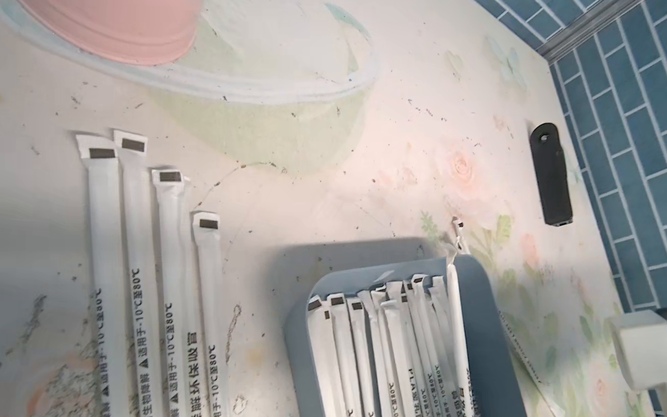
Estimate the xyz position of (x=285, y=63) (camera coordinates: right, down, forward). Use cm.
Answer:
(-3.5, -10.5, 29.4)

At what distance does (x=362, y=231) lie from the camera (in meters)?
0.28

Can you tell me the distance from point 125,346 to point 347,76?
260 millimetres

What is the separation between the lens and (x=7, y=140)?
182 millimetres

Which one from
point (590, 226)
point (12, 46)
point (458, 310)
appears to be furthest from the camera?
point (590, 226)

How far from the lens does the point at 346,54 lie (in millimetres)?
342

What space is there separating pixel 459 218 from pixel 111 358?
313mm

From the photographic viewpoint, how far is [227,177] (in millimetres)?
232

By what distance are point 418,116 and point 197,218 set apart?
0.26 m

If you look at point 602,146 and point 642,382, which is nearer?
point 642,382

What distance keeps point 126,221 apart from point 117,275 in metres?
0.03

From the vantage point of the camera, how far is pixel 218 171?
230 mm

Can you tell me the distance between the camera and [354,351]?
0.23 metres

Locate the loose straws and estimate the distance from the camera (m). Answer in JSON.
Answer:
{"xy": [140, 321], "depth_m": 0.178}

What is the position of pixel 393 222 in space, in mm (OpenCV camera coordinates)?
(54, 13, 301)

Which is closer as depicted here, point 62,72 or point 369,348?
point 62,72

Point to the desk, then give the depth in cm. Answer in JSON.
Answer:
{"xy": [380, 137], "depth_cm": 33.0}

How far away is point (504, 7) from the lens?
642 mm

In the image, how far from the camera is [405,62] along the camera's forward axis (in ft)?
1.31
